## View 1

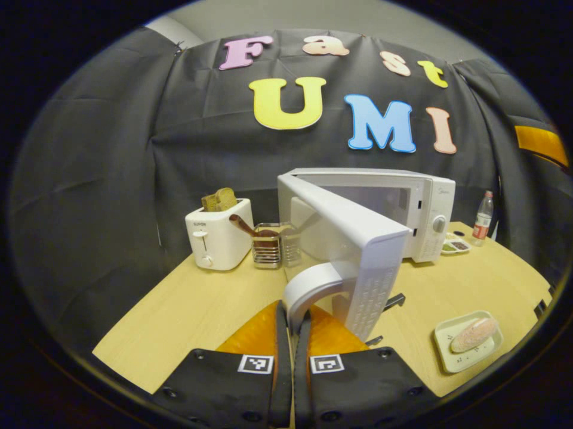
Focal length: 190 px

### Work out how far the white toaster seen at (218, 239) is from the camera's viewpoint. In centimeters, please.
The camera is 45.9 cm from the white toaster seen at (218, 239).

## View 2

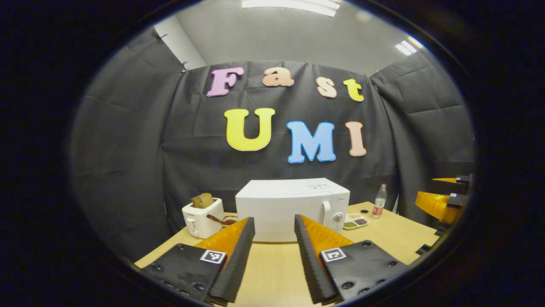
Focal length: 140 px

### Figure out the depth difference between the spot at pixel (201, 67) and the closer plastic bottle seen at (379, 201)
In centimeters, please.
Around 37.1 cm deeper.

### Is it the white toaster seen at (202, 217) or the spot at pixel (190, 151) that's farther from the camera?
Probably the spot at pixel (190, 151).

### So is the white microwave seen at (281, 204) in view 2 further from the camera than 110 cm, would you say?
No

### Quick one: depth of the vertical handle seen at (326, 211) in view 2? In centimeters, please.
The vertical handle seen at (326, 211) in view 2 sits about 43.7 cm away.

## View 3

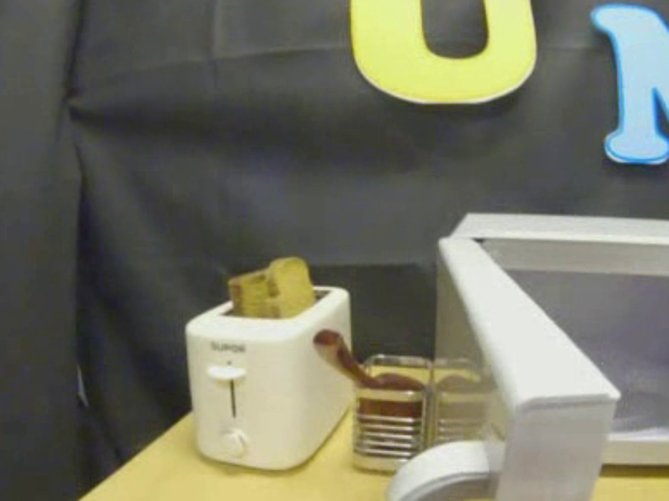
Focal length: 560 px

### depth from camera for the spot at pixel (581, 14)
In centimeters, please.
Approximately 82.5 cm.

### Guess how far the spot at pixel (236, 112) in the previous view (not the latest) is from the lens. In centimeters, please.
90.1 cm or so.

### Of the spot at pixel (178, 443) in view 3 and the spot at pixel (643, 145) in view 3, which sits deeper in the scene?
Looks like the spot at pixel (643, 145) in view 3.

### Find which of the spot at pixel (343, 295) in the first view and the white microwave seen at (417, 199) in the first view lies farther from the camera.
The white microwave seen at (417, 199) in the first view is deeper.

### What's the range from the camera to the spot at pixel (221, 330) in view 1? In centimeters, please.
Looks like 27.3 cm.

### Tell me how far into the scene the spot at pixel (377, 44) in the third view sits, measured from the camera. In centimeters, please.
That's 87.7 cm.

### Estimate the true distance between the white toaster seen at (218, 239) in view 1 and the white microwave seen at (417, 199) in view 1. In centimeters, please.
Straight line: 52.5 cm.

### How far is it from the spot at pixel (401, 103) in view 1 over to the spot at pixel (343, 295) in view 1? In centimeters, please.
roughly 108.4 cm

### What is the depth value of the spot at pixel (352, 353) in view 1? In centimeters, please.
It's 6.1 cm away.

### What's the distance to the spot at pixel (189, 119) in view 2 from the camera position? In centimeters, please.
About 83.7 cm.

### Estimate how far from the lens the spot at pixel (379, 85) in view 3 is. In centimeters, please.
Depth: 89.0 cm.

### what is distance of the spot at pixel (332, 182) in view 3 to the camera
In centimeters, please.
Roughly 91.4 cm.

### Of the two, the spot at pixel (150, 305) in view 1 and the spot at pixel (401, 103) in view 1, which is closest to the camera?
The spot at pixel (150, 305) in view 1 is closest.

